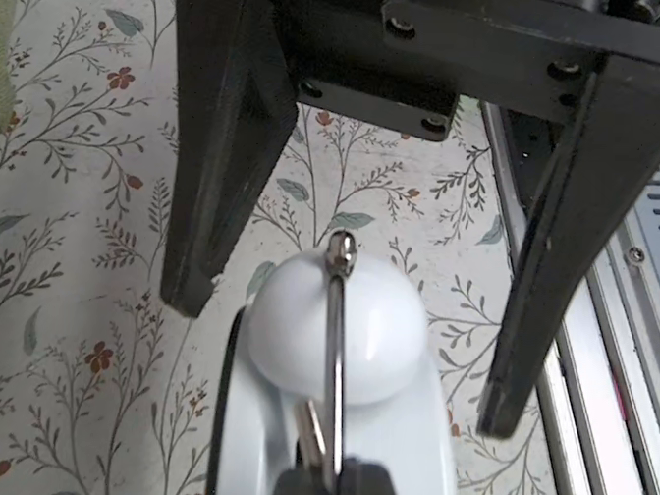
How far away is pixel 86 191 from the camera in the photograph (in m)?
0.404

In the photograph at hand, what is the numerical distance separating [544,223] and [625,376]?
0.291 m

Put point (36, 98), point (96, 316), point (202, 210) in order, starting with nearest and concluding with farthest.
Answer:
point (202, 210) < point (96, 316) < point (36, 98)

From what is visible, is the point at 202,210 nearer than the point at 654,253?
Yes

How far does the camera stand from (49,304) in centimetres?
37.3

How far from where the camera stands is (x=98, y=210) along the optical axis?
0.400 meters

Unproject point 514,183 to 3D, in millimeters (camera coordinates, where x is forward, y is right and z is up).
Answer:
(443, 124, 43)

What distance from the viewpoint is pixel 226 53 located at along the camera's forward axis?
5.71 inches

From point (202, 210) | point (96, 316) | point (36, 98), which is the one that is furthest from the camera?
point (36, 98)

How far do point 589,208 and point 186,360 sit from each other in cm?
27.3

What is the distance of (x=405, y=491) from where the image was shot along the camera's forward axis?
0.114 m

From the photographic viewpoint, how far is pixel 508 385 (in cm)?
15.7

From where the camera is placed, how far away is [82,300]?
1.236 ft

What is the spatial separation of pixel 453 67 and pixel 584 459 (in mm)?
286

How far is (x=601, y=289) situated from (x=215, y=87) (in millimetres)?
338

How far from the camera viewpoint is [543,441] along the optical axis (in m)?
0.375

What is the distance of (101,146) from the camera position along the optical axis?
0.418 metres

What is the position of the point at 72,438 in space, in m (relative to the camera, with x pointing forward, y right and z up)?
(0.348, -0.127, -0.084)

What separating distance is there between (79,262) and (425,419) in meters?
0.310

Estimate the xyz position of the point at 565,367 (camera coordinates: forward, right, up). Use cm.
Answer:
(40.0, 13.8, -6.3)

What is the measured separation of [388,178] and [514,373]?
0.949 ft
